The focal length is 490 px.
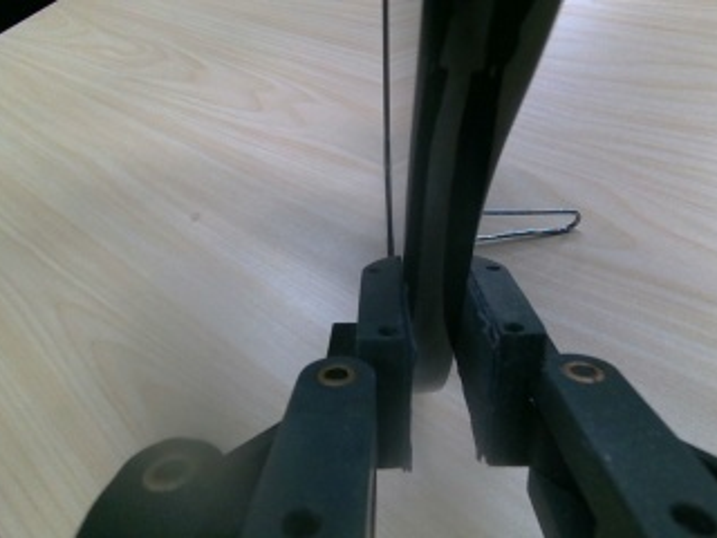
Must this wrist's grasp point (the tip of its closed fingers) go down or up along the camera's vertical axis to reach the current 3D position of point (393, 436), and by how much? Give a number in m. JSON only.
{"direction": "down", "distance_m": 0.021}

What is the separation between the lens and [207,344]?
0.225 m

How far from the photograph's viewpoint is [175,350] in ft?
0.745

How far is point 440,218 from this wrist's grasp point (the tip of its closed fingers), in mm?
36

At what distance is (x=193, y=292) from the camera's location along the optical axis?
245mm

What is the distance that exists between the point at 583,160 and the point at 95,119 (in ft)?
1.106

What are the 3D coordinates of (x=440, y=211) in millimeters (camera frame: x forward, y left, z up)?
(78, -13, 9)

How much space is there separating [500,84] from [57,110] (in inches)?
16.73

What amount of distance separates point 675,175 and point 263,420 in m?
0.215

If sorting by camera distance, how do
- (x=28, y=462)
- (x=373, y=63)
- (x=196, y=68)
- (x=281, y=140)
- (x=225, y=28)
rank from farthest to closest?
(x=225, y=28) > (x=196, y=68) > (x=373, y=63) > (x=281, y=140) > (x=28, y=462)

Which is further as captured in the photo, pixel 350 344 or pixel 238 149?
pixel 238 149

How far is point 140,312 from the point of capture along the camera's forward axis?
24.6 centimetres

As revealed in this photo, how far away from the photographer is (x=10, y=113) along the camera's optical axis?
40.5 cm

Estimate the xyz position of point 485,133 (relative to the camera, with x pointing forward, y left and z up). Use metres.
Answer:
(0.067, -0.018, 0.019)

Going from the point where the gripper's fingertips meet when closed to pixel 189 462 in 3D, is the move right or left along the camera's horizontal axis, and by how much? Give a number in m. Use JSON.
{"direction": "left", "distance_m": 0.036}

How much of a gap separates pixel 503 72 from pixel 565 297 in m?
0.157

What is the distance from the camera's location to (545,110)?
265mm

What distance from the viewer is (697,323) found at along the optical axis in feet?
0.583

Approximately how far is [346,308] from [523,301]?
0.138m

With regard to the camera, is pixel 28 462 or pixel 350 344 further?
pixel 28 462

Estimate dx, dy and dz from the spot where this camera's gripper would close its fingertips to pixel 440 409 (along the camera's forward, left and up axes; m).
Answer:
(0.070, -0.016, -0.046)

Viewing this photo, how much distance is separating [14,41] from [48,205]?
0.291 meters

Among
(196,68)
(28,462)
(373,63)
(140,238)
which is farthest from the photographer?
(196,68)

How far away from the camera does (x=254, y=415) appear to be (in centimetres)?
19.8

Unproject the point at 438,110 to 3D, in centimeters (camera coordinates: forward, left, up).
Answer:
(6.7, -1.1, 2.2)

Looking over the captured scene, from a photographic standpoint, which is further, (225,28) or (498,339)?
(225,28)

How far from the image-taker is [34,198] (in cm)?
32.6
